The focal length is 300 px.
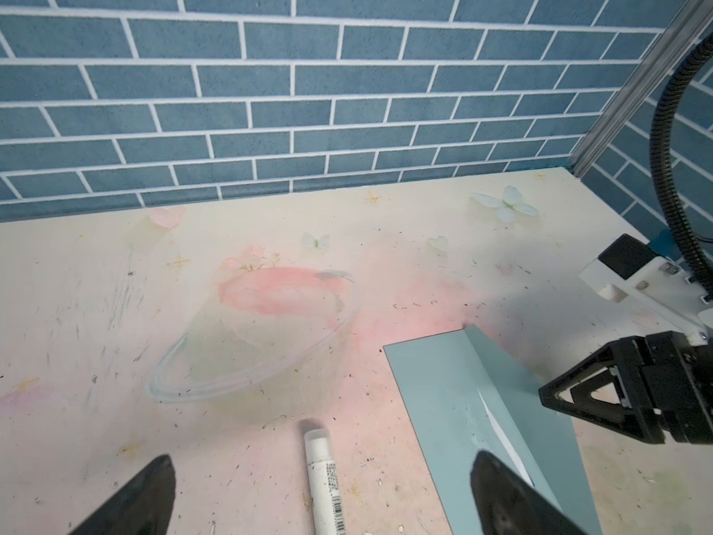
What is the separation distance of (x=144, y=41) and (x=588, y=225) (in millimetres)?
727

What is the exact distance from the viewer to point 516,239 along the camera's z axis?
1.773 ft

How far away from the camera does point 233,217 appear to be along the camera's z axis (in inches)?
18.02

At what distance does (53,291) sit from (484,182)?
28.14 inches

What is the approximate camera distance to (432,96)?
523 mm

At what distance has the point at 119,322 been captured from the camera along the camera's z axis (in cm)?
31.9

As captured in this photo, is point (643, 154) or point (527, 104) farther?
point (643, 154)

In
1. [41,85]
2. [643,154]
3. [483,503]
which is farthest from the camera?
[643,154]

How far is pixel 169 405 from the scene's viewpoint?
0.908ft

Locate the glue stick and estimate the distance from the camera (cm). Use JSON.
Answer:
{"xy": [324, 481], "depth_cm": 24.5}

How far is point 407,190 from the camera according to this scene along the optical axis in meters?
0.578

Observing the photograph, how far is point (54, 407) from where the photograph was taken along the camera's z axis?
9.97 inches

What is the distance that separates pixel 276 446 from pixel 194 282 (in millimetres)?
220

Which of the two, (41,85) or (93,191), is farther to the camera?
(93,191)

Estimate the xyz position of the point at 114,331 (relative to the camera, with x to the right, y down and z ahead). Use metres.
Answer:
(-0.282, 0.068, 0.312)

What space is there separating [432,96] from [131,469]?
0.605 metres

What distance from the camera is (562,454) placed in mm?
327

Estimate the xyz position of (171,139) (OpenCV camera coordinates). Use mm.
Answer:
(-271, -172, 419)
